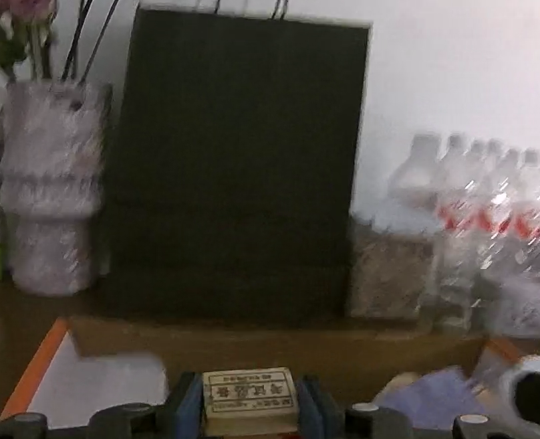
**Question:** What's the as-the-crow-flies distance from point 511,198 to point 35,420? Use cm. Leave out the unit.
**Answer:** 67.0

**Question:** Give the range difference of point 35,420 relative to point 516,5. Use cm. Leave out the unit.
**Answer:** -52.8

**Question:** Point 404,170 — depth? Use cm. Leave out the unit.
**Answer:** 65.4

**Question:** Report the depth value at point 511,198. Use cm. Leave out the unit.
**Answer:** 63.4

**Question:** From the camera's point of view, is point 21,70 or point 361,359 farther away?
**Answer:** point 21,70

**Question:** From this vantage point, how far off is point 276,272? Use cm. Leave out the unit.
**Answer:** 54.2

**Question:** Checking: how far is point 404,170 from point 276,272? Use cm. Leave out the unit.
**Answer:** 24.1

